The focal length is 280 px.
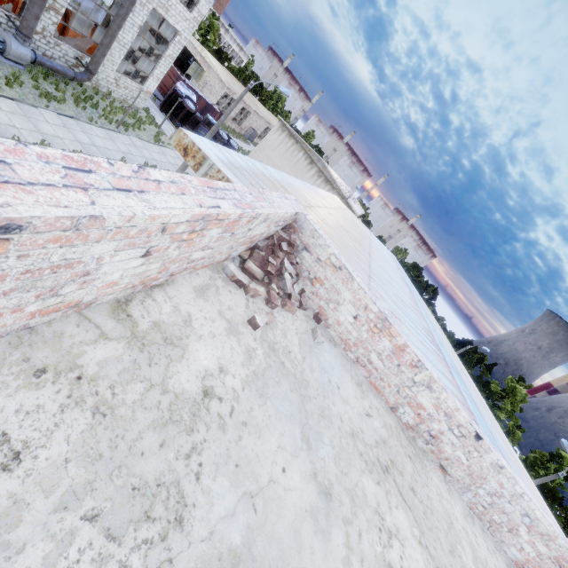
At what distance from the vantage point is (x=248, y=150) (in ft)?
162

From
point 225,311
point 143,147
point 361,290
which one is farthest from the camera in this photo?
point 143,147

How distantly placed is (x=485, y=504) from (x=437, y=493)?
1.16m

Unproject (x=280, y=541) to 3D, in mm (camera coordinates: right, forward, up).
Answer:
(-18, 1646, -1495)

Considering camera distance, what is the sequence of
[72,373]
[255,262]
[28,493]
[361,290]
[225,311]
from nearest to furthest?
[28,493] → [72,373] → [225,311] → [255,262] → [361,290]

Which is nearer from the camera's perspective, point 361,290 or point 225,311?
point 225,311

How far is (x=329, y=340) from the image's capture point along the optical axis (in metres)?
4.03

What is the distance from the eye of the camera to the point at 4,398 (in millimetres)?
1129

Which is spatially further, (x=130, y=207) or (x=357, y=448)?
(x=357, y=448)

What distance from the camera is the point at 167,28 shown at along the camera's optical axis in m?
23.0

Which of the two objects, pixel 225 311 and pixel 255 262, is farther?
pixel 255 262

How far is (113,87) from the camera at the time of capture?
72.6 ft

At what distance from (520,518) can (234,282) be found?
17.1ft

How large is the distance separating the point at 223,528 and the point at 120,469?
623mm

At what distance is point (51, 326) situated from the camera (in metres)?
1.41

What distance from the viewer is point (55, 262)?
3.39 feet

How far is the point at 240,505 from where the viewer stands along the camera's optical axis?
159cm

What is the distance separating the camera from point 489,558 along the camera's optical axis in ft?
12.1

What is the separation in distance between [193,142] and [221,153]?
838 mm

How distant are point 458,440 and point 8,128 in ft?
64.1

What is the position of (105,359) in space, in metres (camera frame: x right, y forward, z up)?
(-0.95, 1.51, -0.40)

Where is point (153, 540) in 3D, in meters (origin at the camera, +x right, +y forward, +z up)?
(-0.56, 1.21, -1.09)

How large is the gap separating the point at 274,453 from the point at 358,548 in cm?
95
